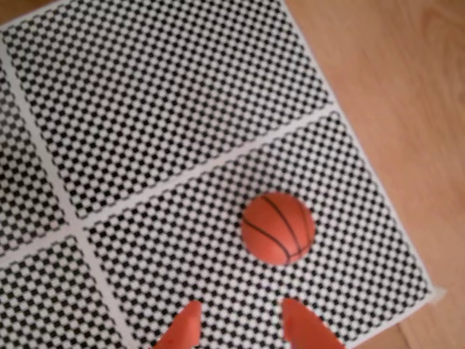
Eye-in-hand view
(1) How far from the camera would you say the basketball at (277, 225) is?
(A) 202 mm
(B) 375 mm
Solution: A
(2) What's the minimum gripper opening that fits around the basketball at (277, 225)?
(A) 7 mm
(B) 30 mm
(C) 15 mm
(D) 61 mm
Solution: D
